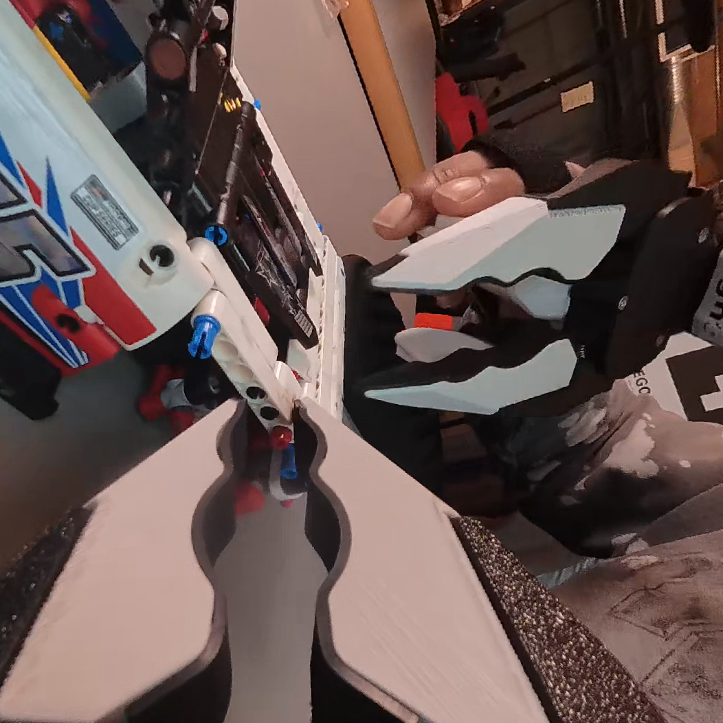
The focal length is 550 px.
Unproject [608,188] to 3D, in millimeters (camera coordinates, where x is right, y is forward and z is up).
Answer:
(79, 217, 54)

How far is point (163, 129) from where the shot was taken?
111mm

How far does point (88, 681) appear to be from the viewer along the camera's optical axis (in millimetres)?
57

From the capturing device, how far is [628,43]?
6.071 metres

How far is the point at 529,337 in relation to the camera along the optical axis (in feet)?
0.789

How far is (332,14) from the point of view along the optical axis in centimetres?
54.8

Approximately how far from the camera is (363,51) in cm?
62.0

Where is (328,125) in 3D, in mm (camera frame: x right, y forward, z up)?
(-33, 461, 172)

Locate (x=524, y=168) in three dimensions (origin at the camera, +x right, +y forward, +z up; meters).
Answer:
(0.055, 0.229, 0.066)

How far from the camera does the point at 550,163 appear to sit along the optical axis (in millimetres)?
232

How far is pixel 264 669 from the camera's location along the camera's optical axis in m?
0.171

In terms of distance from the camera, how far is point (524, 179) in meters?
0.228
